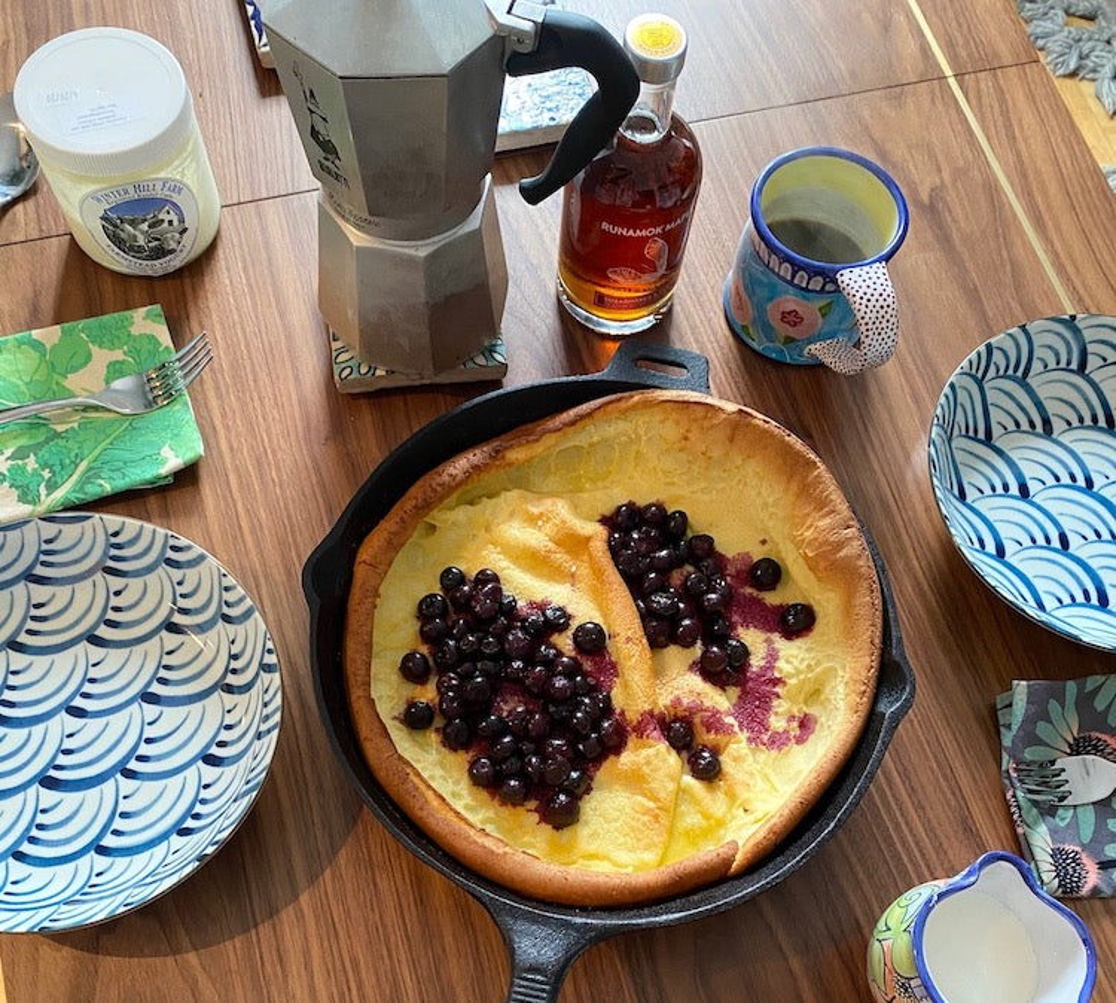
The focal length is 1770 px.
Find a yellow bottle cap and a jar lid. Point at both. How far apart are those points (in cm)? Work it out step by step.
Yellow bottle cap: at (655, 46), depth ≈ 79.2 cm
Jar lid: at (103, 101), depth ≈ 86.5 cm
Offset in the image plane ≈ 26.6 cm
Depth offset = 86.5 - 79.2 = 7.3 cm
Straight-line distance = √(offset in the image plane² + depth offset²) = √(26.6² + 7.3²) = 27.6 cm
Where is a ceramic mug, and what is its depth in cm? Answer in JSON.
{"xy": [820, 262], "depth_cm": 89.0}
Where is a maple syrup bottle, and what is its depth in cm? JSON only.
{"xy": [633, 198], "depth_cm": 84.9}
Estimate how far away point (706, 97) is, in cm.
101.3
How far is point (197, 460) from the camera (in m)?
0.90
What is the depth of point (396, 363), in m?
0.90
